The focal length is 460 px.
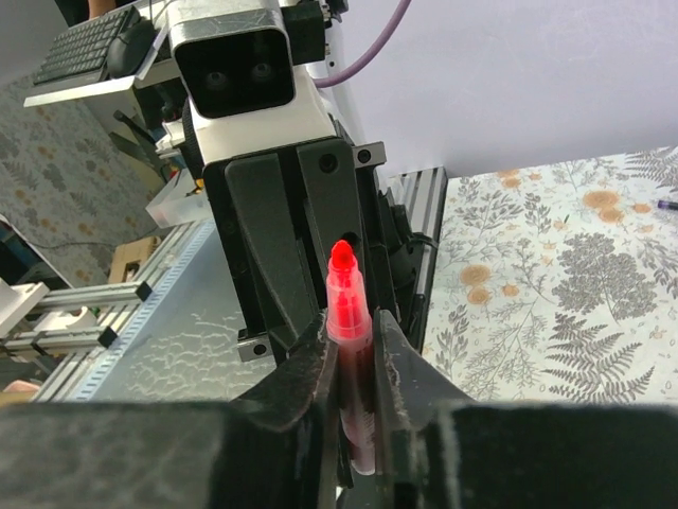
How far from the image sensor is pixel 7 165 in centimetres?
197.8

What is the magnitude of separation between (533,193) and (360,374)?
66.3 centimetres

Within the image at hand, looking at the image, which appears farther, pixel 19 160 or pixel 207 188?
pixel 19 160

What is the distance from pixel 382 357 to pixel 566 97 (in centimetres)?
75.2

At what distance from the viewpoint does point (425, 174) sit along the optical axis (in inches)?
33.32

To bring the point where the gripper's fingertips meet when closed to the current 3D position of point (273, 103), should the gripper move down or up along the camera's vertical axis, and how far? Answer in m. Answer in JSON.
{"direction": "up", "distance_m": 0.084}

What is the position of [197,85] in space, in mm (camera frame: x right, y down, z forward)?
(-55, -65, 180)

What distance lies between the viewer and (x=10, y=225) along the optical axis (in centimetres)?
196.3

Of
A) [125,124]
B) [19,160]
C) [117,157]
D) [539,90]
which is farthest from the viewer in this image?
[117,157]

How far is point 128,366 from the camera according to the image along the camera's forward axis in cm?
69.1

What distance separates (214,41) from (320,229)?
7.6cm

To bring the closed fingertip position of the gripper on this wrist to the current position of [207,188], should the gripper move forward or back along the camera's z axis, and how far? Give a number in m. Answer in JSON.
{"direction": "forward", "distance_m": 0.044}

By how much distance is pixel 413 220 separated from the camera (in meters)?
0.742

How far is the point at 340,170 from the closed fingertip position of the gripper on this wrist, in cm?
6.4

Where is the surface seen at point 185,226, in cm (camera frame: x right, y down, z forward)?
(-33.1, -6.1, 101.0)

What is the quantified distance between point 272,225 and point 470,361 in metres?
0.383

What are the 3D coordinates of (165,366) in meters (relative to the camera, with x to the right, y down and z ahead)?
(-0.246, 0.160, 0.662)

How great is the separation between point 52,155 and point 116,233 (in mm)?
456

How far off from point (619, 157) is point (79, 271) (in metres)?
2.242

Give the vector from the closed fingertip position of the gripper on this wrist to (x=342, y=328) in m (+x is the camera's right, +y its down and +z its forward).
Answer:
(-0.005, -0.003, -0.045)

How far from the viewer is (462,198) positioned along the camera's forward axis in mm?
747

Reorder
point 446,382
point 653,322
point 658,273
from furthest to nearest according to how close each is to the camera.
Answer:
point 658,273 → point 653,322 → point 446,382

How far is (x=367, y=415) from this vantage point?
0.121 metres

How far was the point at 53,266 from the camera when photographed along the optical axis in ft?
6.848

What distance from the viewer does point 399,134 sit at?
825 millimetres

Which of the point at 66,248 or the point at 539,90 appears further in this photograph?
the point at 66,248

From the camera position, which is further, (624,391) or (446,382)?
(624,391)
